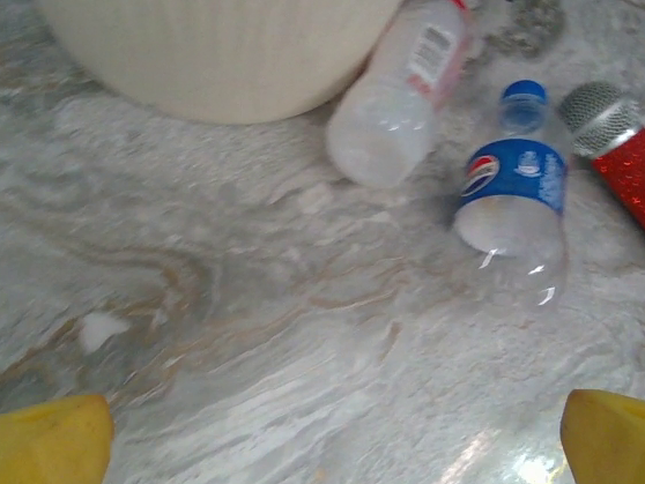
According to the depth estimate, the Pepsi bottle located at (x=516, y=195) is 23.3 cm from the camera.
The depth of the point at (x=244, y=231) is 25.2 cm.
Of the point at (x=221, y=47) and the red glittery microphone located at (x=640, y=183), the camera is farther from the red glittery microphone located at (x=640, y=183).
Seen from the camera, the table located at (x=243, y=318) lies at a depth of 23.6 cm.
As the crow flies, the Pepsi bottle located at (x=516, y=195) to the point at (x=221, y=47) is 16.2 cm.
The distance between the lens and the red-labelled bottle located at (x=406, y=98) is 22.8 cm.
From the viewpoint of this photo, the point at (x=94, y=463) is 8.8 cm away.
